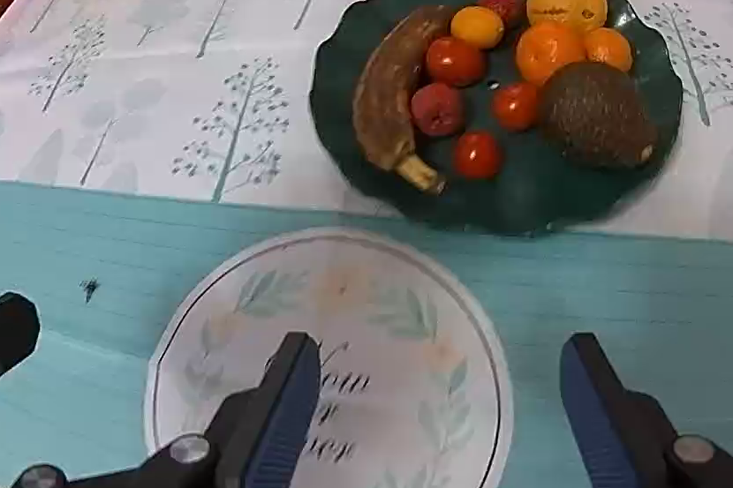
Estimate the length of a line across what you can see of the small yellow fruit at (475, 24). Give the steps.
Real size ≈ 3.6 cm
Opposite edges: (454, 14), (502, 37)
Size in the image = √((502 − 454)² + (37 − 14)²) = 53 px
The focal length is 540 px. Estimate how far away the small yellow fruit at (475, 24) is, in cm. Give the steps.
Distance from the camera = focal length × real size / size in the image = 540 × 3.6 / 53 = 36.7 cm
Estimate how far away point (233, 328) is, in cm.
28.2
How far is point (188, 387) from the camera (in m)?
0.265
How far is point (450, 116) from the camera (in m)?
0.314
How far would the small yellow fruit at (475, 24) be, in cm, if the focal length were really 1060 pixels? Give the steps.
Distance from the camera = focal length × real size / size in the image = 1060 × 3.6 / 53 = 72.0 cm
